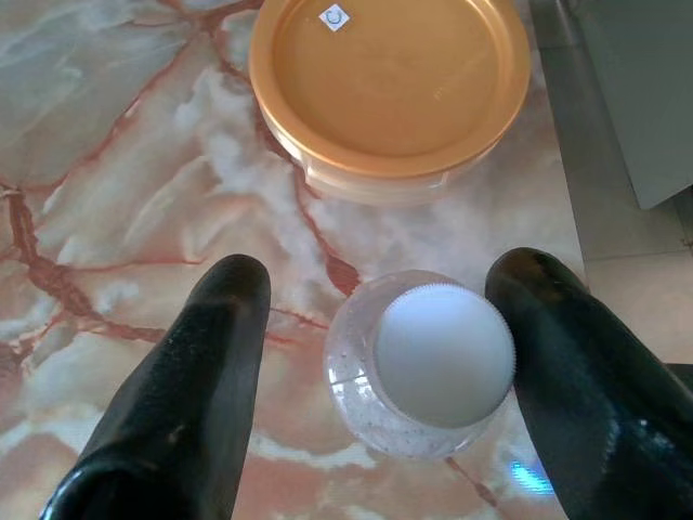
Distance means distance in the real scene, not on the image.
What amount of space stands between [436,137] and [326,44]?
0.069 meters

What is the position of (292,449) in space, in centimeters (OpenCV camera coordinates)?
(-2.7, 9.1, 20.6)

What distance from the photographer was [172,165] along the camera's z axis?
0.245 meters

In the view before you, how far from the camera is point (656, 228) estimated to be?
0.963 metres

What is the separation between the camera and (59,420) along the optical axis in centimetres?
20.8

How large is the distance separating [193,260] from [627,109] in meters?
1.066

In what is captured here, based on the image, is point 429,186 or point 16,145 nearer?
point 429,186

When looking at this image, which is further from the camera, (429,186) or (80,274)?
(80,274)

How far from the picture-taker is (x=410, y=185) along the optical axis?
0.189 m

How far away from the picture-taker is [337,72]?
0.666 feet

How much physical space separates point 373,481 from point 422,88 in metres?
0.186

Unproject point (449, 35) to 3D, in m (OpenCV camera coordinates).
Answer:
(0.049, -0.108, 0.211)

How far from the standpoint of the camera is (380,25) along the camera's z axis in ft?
0.696

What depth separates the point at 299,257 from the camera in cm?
23.2

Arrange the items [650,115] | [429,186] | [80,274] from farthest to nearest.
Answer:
1. [650,115]
2. [80,274]
3. [429,186]

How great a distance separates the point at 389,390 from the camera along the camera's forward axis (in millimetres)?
80

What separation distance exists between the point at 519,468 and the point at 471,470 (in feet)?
0.075
